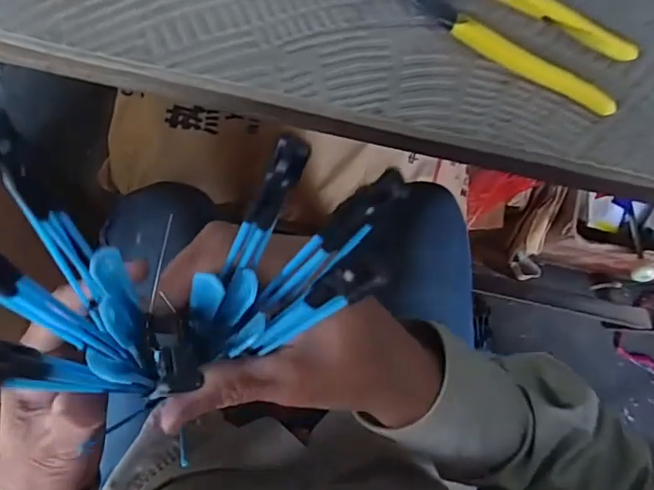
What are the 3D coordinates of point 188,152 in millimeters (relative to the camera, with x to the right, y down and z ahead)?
(-234, -152, 856)

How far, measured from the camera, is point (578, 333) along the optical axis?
3.648 feet

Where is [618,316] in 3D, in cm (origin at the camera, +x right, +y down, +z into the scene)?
(50.5, 12.9, 97.5)

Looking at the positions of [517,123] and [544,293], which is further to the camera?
[544,293]

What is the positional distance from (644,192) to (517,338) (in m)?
0.766

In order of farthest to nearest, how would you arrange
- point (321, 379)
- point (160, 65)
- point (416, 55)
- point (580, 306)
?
point (580, 306)
point (416, 55)
point (160, 65)
point (321, 379)

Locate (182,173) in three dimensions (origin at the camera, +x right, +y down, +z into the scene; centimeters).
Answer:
(-24.5, -11.9, 86.0)

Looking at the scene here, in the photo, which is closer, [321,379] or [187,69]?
[321,379]

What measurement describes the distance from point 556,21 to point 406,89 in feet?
0.327

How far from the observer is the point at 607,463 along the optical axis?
27.7cm

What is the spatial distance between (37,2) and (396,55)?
0.674 ft

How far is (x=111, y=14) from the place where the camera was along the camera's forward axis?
11.35 inches

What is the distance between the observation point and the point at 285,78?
0.997ft

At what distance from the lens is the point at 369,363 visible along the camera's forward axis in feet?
0.721

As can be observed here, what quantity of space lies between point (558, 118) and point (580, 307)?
73.3cm

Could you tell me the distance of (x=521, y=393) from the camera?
280 millimetres

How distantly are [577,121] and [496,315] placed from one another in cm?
82.4

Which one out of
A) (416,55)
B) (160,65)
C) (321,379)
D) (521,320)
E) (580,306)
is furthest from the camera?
(521,320)

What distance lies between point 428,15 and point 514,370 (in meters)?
0.212

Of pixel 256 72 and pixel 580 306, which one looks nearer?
pixel 256 72

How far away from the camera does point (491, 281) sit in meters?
0.991

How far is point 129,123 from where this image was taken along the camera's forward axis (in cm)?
86.1

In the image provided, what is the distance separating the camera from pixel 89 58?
0.284 m
